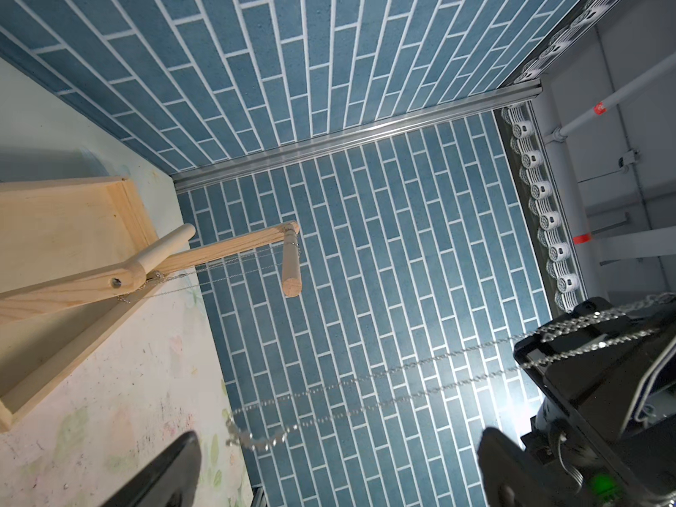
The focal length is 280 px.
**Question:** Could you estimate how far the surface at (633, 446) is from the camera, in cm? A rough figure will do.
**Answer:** 15 cm

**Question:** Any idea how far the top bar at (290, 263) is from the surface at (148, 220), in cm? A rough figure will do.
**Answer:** 29 cm

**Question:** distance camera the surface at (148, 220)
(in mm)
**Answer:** 438 mm

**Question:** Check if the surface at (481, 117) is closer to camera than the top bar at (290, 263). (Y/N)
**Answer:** N

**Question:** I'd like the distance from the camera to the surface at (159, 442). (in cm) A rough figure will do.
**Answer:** 37 cm

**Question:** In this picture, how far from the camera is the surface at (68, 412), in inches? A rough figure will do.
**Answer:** 10 in

